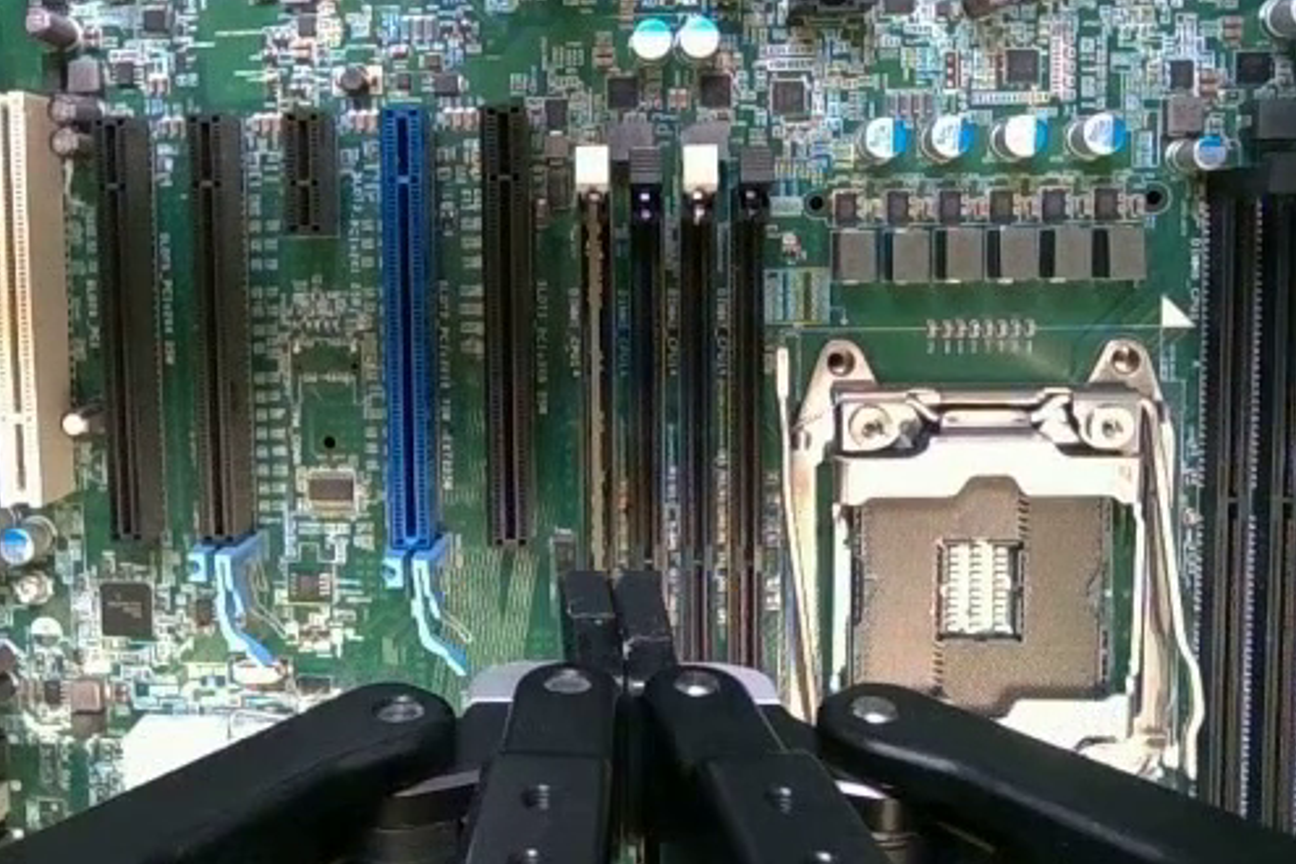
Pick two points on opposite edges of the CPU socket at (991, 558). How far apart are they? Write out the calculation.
Real size ≈ 7.5 cm
Edges: (792, 558), (1174, 558)
Size in the image = 1174 - 792 = 382 px
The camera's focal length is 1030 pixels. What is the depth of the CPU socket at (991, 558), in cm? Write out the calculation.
Depth = focal length · real size / size in the image = 1030 · 7.5 / 382 = 20.2 cm
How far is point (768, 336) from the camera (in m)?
0.211
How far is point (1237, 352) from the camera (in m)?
0.202
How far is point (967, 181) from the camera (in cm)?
20.6
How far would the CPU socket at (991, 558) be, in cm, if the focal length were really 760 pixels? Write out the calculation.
Depth = focal length · real size / size in the image = 760 · 7.5 / 382 = 14.9 cm
